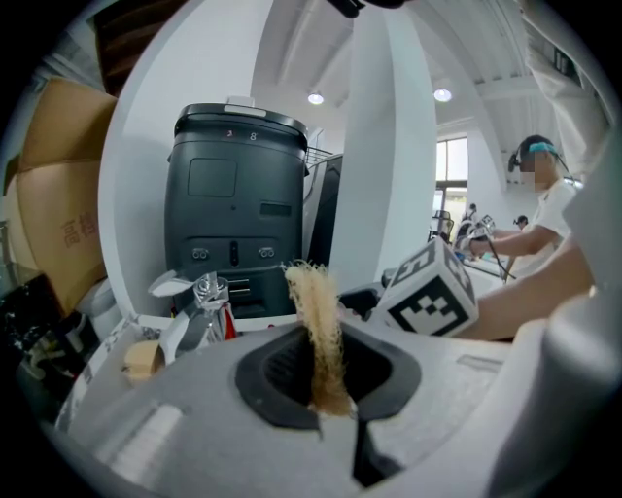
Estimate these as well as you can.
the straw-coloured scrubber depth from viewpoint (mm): 82
